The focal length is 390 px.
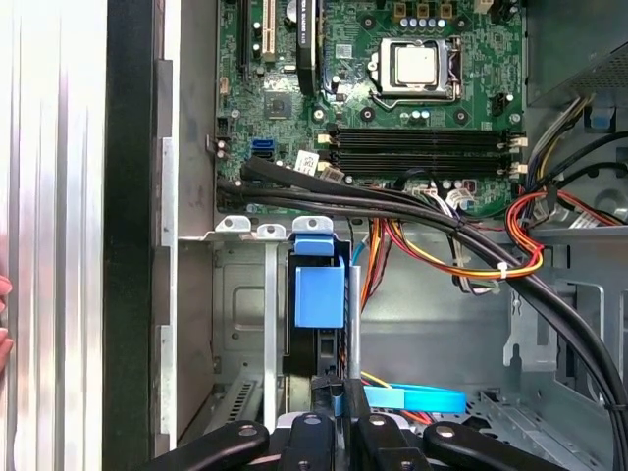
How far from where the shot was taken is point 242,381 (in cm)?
30.8

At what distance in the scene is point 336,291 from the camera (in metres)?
0.167

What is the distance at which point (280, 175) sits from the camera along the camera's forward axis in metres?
0.241

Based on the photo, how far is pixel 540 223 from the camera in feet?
0.978

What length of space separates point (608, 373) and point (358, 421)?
158 millimetres

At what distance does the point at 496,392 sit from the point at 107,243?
314 mm

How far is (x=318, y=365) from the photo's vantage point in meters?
0.171

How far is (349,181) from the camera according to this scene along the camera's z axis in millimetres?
300

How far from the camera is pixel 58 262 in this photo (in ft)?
1.062

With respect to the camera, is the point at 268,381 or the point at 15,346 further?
the point at 15,346

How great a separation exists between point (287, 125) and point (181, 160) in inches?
4.09

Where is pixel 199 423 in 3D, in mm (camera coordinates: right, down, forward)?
(-74, 117, 247)

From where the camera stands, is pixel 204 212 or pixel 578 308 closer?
pixel 204 212

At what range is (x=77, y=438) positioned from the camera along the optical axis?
0.326 meters

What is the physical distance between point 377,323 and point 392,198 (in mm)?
123

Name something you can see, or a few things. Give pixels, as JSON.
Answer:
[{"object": "blue flat cable", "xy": [412, 399]}]

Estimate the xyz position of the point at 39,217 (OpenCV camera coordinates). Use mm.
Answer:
(-232, -19, 324)

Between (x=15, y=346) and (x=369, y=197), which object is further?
(x=15, y=346)
